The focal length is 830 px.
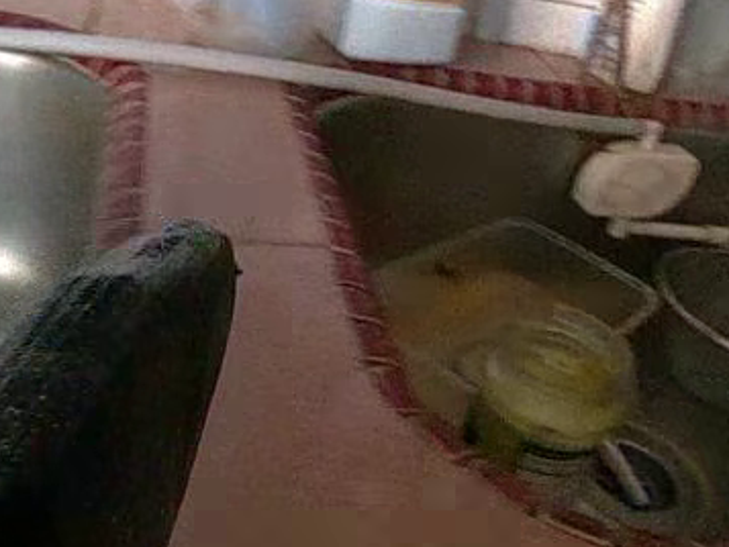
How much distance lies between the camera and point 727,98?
1.818 ft

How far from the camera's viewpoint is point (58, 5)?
1.470 ft

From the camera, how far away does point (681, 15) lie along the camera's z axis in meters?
0.497

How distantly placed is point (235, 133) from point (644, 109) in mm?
288

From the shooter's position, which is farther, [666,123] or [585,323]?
[666,123]

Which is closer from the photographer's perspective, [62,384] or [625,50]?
[62,384]

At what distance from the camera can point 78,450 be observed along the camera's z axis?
0.217 ft

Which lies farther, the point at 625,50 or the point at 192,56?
the point at 625,50

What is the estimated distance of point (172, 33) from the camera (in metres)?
0.445

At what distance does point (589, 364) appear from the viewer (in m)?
0.320

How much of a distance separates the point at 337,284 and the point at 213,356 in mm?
184

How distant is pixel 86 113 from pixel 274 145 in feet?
0.327

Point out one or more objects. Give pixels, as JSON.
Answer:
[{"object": "glass jar", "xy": [546, 376]}]

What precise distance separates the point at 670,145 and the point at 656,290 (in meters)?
0.097

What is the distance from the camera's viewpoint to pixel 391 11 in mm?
448

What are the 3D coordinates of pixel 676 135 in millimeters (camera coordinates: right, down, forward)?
(206, -91, 522)

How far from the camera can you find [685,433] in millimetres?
474

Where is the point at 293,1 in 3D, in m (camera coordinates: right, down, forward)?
(-0.036, -0.138, 0.408)
